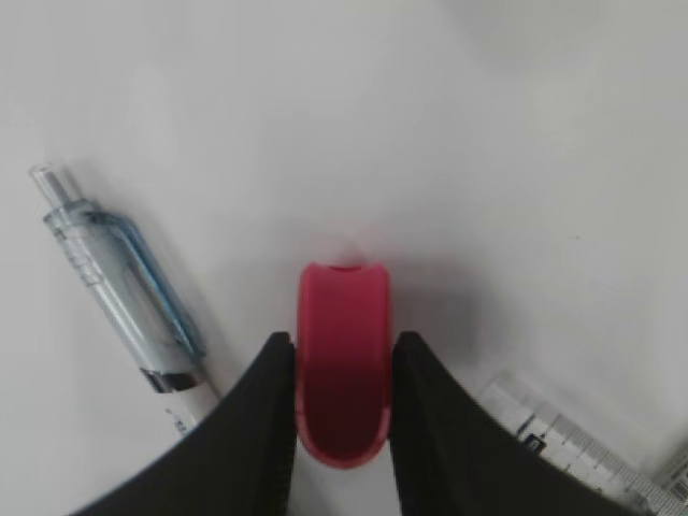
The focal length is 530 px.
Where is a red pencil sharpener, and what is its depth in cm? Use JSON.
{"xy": [342, 360], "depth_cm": 10.4}
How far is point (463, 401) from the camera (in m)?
0.087
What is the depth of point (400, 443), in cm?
10.6
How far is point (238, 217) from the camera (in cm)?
13.1
